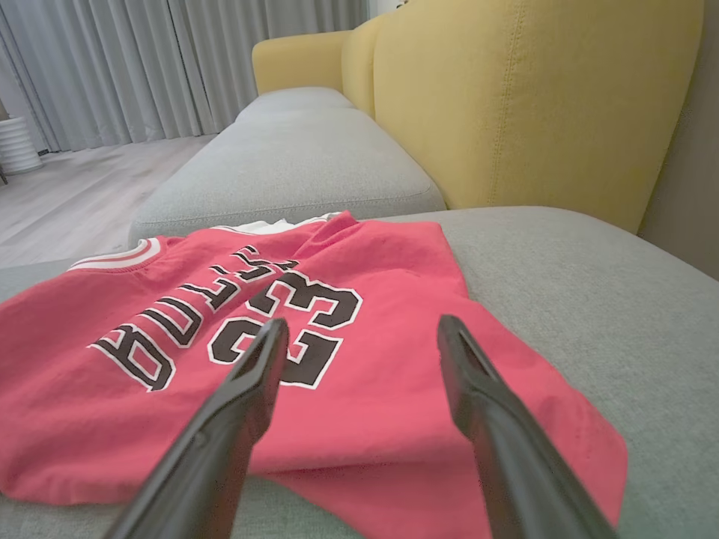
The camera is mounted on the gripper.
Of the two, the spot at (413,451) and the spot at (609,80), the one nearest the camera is the spot at (413,451).
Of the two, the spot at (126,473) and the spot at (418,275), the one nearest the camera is the spot at (126,473).
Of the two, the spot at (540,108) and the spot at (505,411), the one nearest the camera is the spot at (505,411).
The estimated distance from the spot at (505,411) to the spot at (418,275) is 19.0 cm.
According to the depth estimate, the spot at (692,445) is 16.6 cm from the camera.
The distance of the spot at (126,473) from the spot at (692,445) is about 26.4 cm.
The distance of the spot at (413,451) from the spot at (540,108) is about 52.5 cm.
